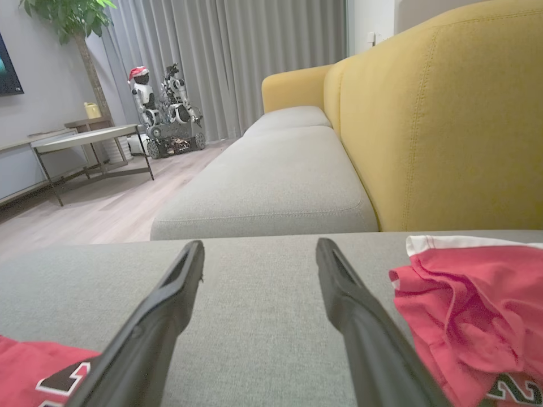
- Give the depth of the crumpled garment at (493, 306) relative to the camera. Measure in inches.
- Around 7 inches.
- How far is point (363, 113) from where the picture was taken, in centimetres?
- About 84 centimetres from the camera.
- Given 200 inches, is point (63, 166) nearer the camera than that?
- yes
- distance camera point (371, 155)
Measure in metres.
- 0.73 metres.
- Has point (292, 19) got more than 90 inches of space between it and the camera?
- yes
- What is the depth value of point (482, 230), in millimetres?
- Its depth is about 439 millimetres.
